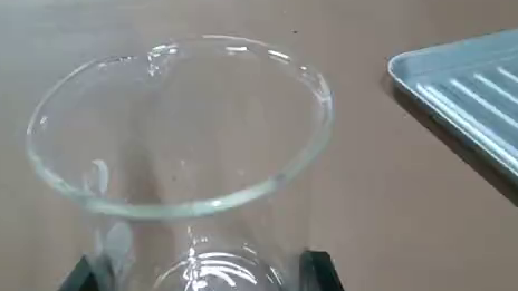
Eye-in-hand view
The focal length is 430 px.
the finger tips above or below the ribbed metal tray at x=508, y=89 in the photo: below
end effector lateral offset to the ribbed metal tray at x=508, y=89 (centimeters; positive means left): -18.7
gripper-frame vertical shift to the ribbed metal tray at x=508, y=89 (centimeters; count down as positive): -5.4
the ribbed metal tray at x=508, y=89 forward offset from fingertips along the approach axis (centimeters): 13.2
